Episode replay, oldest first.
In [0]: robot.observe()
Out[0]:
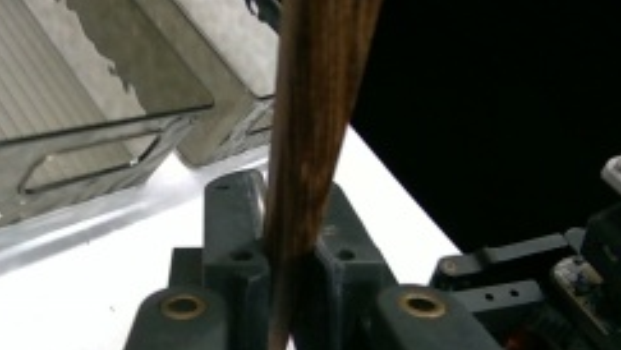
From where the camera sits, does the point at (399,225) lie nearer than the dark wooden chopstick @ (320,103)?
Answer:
no
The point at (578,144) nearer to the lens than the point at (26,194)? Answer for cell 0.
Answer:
no
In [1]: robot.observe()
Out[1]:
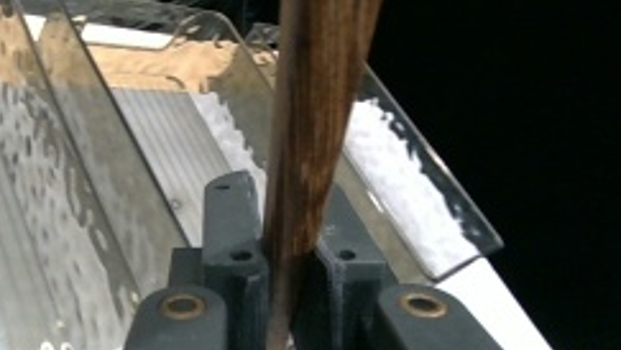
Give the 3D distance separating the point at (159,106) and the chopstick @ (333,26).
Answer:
41.6 cm
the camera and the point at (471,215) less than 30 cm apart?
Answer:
no
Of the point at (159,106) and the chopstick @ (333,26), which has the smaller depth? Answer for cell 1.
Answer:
the chopstick @ (333,26)
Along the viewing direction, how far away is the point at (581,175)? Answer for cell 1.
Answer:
117.6 cm
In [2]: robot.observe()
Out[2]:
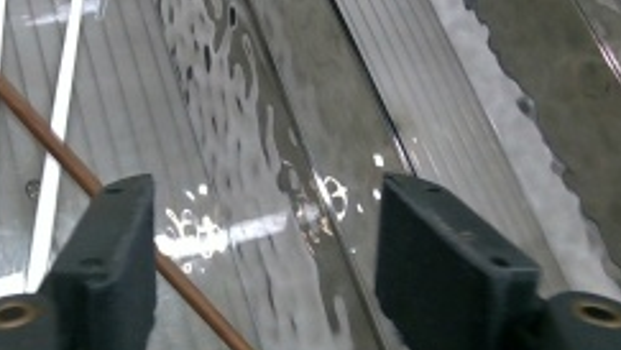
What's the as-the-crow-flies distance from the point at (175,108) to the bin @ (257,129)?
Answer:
6.1 cm
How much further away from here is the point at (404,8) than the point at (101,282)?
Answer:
28.8 cm
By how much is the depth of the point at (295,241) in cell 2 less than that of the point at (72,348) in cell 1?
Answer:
7.8 cm
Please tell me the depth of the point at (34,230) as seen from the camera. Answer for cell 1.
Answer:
29.4 cm
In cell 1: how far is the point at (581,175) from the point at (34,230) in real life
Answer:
111.2 cm
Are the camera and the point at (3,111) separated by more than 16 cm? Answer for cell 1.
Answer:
yes
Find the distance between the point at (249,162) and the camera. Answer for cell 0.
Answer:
44.5 cm
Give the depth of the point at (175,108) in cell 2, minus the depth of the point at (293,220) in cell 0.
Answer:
16.9 cm
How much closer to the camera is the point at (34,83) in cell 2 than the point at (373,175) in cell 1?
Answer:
38.0 cm
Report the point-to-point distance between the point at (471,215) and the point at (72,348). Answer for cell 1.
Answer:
38.6 cm
